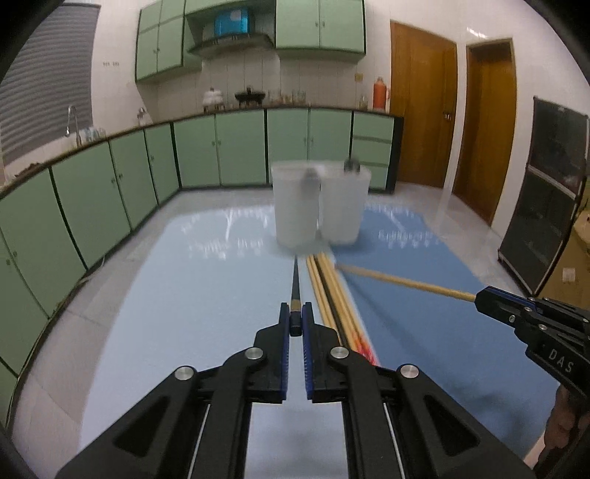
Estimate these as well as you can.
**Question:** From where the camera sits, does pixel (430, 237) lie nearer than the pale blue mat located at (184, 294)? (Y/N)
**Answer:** N

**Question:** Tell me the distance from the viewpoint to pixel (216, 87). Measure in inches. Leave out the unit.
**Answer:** 74.6

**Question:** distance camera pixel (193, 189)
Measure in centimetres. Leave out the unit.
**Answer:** 211.7

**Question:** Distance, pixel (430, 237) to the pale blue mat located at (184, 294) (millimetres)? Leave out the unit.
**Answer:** 453

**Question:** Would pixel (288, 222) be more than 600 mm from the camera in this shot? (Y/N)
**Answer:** N

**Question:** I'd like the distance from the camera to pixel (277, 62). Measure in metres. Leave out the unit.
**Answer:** 1.732

